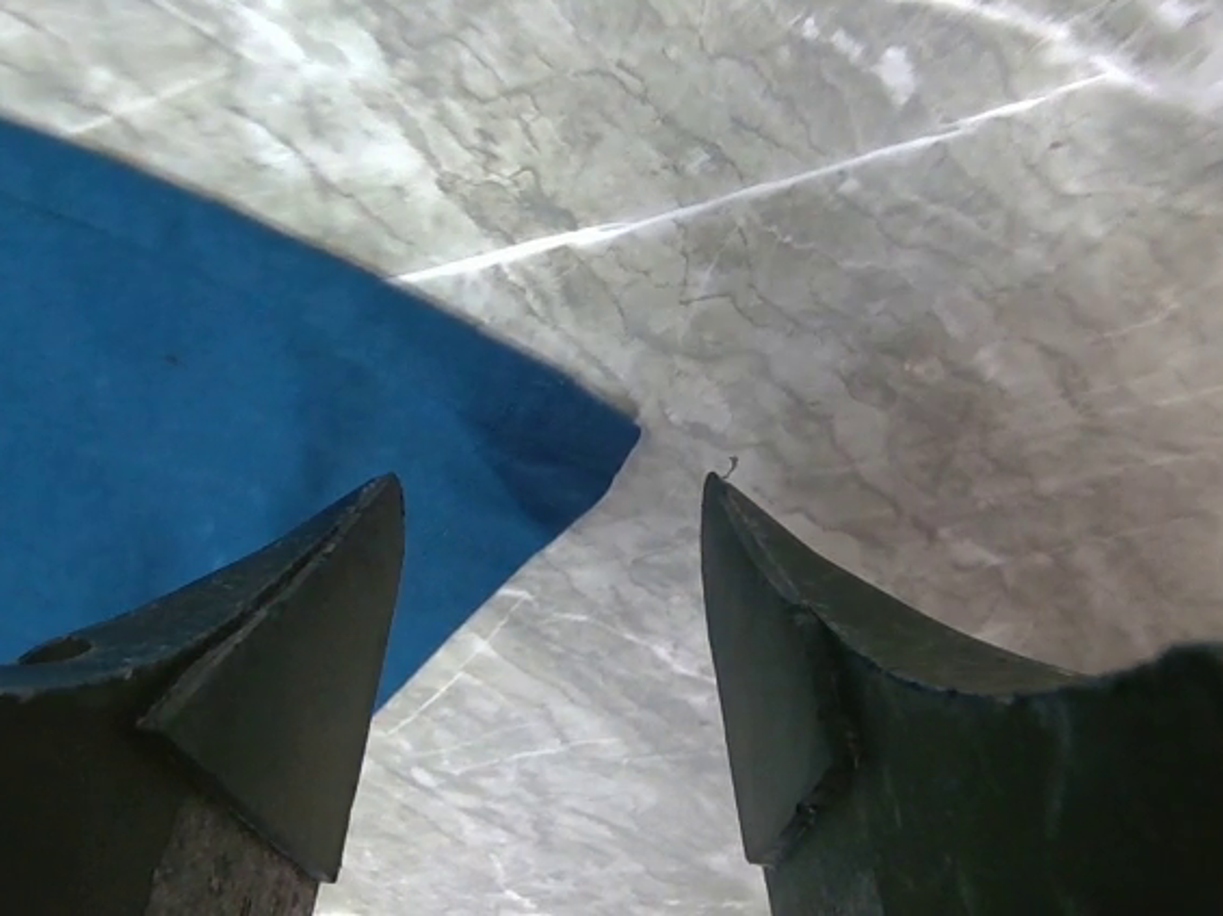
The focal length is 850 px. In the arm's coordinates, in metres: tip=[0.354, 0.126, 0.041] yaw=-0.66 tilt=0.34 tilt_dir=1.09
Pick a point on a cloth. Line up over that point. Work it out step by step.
Cloth: at (124, 384)
Where the gripper would land: (560, 414)
Gap right in the image ≈ -0.090 m
Gap up in the image ≈ 0.005 m
Image right, in the arm's axes = (cos(yaw), sin(yaw)) = (cos(-0.66), sin(-0.66)) = (0.790, -0.613)
Image up, in the arm's axes = (-sin(yaw), cos(yaw)) = (0.613, 0.790)
Move = gap right × image right + gap up × image up = -0.090 × (0.790, -0.613) + 0.005 × (0.613, 0.790) = (-0.068, 0.059) m
Target = tip + move = (0.354, 0.126) + (-0.068, 0.059) = (0.286, 0.185) m
Distance to move = √((-0.068)² + 0.059²) = 0.090 m
Lined up to begin with (within 0.02 m)? 0.090 ≥ 0.02, so no
